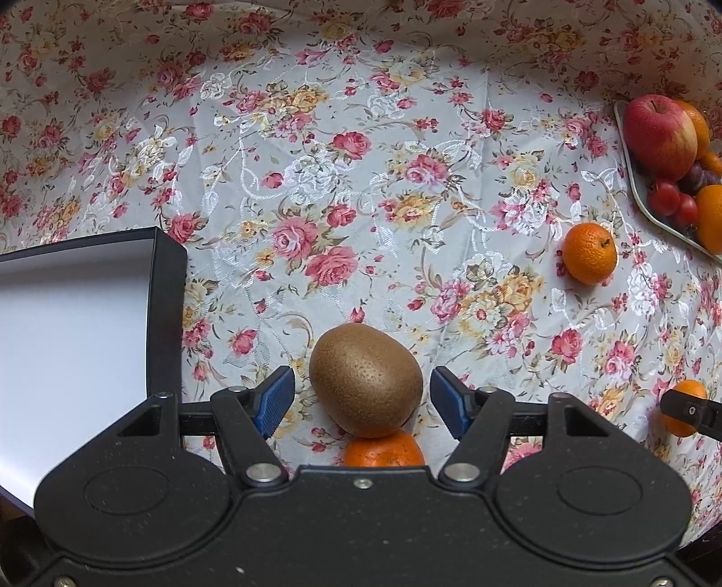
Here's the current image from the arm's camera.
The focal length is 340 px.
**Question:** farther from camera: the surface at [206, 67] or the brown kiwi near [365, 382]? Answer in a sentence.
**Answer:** Of the surface at [206, 67] and the brown kiwi near [365, 382], the one farther from the camera is the surface at [206, 67].

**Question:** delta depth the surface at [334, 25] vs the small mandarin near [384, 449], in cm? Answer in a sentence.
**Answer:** The depth gap between the small mandarin near [384, 449] and the farther surface at [334, 25] is 7.5cm.

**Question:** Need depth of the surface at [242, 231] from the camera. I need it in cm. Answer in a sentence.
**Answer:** The surface at [242, 231] lies at roughly 20.4cm from the camera.

